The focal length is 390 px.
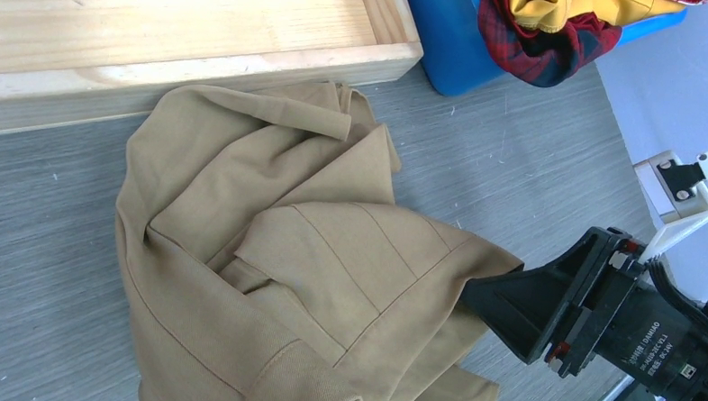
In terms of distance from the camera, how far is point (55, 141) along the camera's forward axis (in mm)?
257

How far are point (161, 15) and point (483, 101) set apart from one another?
30.4 cm

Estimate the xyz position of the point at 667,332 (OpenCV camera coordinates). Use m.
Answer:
(0.164, 0.070, 0.199)

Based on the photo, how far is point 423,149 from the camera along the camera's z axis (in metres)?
0.385

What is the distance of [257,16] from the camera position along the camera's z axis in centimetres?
29.8

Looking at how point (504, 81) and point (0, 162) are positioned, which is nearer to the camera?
point (0, 162)

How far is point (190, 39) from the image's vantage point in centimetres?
28.1

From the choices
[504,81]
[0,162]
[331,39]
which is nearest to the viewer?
[0,162]

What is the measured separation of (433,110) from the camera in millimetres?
382

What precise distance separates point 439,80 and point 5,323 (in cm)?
38.7

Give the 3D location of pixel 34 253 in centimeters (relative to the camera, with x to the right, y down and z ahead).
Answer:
(-21.7, 3.6, 26.4)

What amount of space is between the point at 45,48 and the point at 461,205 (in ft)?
1.214

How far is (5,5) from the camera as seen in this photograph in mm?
236

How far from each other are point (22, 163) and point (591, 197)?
59.9 centimetres

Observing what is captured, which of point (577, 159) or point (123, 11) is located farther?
point (577, 159)

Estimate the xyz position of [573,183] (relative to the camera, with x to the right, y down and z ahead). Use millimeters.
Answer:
(284, -22, 496)

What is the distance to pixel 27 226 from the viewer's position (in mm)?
259

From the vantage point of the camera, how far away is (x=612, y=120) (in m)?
0.515

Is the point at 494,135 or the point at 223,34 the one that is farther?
the point at 494,135

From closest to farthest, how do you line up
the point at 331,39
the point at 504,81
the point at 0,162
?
the point at 0,162, the point at 331,39, the point at 504,81

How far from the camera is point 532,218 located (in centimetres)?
47.4

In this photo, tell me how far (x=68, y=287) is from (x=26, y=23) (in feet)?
0.572

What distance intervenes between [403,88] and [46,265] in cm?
31.4
